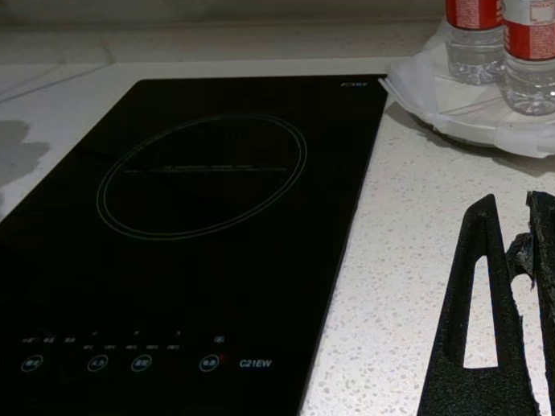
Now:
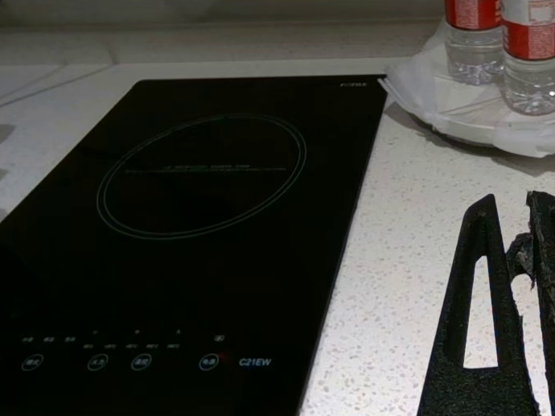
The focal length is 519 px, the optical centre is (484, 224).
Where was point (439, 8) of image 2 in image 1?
[440, 8]
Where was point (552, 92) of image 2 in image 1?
[553, 93]
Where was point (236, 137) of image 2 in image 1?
[236, 137]
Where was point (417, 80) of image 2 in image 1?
[418, 79]
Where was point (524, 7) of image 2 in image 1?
[525, 7]
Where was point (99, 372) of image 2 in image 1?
[99, 373]
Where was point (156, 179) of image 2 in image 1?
[156, 179]
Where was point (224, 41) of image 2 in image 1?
[225, 40]
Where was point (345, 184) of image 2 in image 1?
[345, 184]
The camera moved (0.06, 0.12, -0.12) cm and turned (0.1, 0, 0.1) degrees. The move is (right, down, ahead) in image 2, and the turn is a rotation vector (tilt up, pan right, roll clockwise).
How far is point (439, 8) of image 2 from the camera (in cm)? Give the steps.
Same point in image 1: (440, 8)
Lens distortion: small
Corrected for the turn = (440, 8) rotated by (-0.1, 0, -0.1) degrees = (440, 9)
Shift in x = 440 − 439 = 1 px, too small to triangulate
Depth ≈ 62.0 cm
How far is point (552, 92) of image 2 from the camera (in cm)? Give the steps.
Same point in image 1: (553, 93)
Lens distortion: small
Corrected for the turn = (553, 93) rotated by (-0.1, 0, -0.1) degrees = (553, 94)
Shift in y = 94 − 92 = 2 px, too small to triangulate
Depth ≈ 47.9 cm
